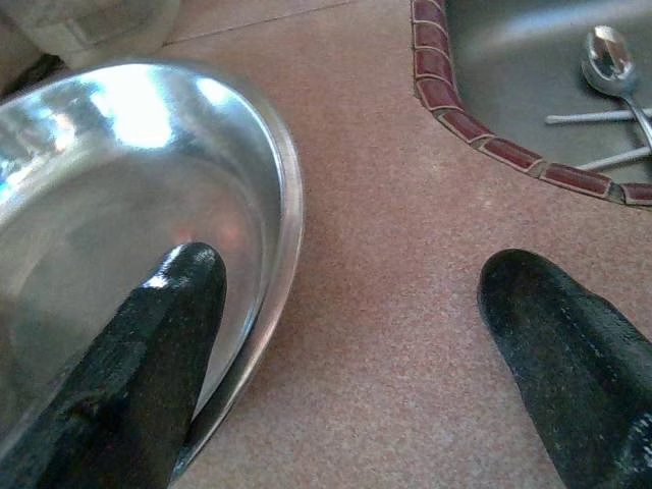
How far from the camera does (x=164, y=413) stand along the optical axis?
68 millimetres

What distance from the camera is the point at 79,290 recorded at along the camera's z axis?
14.6 centimetres

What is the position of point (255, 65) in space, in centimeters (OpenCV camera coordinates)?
(-3.5, -8.6, 20.0)

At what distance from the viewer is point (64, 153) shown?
0.532 feet

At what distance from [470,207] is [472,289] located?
0.089 ft

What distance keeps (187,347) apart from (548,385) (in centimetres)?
6.7

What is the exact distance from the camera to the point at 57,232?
0.157 m

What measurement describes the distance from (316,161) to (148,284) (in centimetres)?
9.0

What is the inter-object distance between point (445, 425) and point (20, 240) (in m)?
0.162

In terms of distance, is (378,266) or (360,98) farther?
(360,98)

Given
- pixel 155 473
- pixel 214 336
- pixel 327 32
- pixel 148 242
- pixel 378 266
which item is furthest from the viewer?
pixel 327 32

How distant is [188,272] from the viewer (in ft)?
0.272

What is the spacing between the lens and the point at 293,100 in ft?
0.580

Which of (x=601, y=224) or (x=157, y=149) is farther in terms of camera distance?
(x=157, y=149)

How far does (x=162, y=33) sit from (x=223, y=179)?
0.146m

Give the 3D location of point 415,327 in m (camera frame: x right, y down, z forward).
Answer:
(0.023, 0.023, 0.111)

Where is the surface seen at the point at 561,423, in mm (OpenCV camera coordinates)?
(41, 32, 73)

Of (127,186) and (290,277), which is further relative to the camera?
(127,186)

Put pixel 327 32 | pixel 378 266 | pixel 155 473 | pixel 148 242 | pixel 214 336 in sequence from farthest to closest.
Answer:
pixel 327 32, pixel 148 242, pixel 378 266, pixel 214 336, pixel 155 473

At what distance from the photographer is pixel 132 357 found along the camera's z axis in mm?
60

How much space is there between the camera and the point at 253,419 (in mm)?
111

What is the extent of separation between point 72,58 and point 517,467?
27.6 cm

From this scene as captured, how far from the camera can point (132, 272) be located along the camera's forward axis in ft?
0.476
